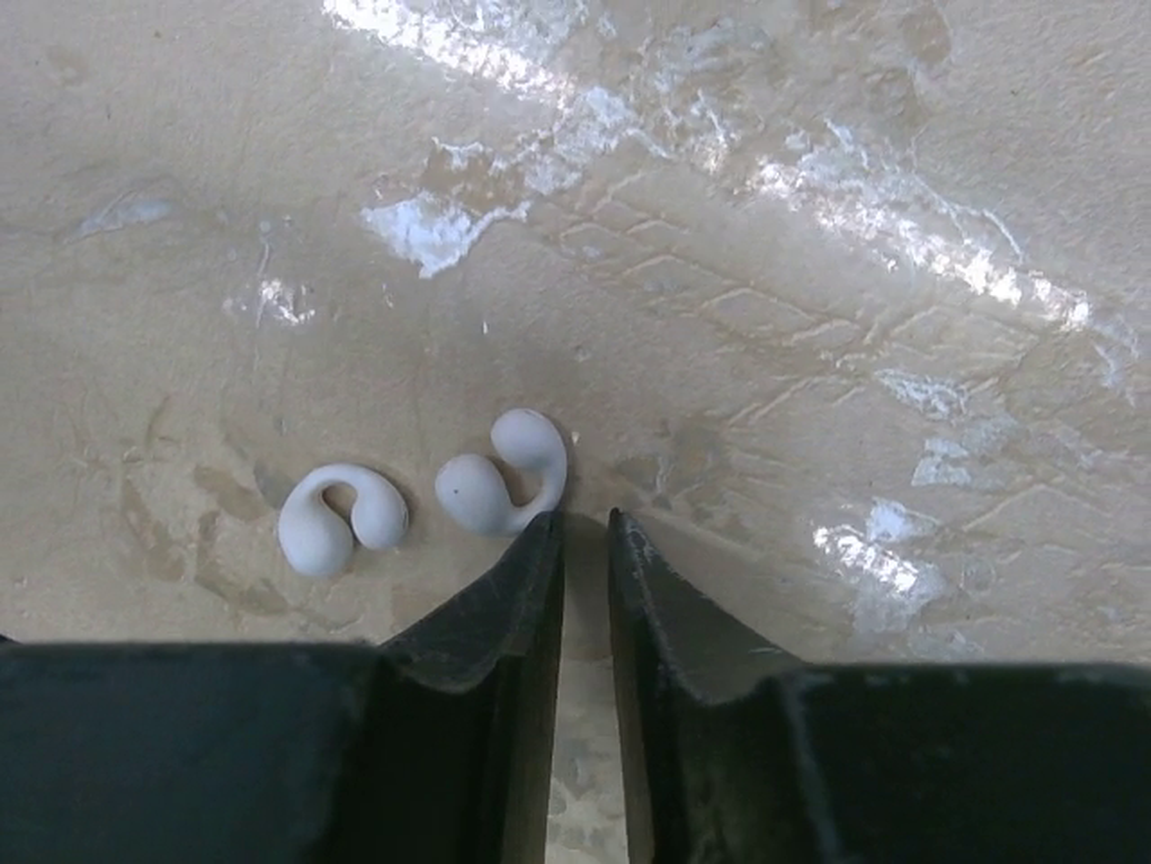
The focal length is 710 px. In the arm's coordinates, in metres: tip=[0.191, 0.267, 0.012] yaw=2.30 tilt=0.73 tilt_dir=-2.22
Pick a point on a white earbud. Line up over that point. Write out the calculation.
White earbud: pixel (473, 495)
Where the gripper would land: (584, 525)
Error right in the picture ~ -0.022 m
Error up in the picture ~ 0.007 m
Picture right, in the arm's axes = (cos(yaw), sin(yaw)) = (cos(2.30), sin(2.30)) = (-0.666, 0.746)
Picture up, in the arm's axes = (-sin(yaw), cos(yaw)) = (-0.746, -0.666)
Move = error right * picture right + error up * picture up = -0.022 * (-0.666, 0.746) + 0.007 * (-0.746, -0.666) = (0.009, -0.021) m
Target = tip + move = (0.191, 0.267) + (0.009, -0.021) = (0.200, 0.246) m
Length of the move = sqrt(0.009**2 + (-0.021)**2) = 0.023 m
Already lined up (within 0.02 m)? 0.023 >= 0.02, so no
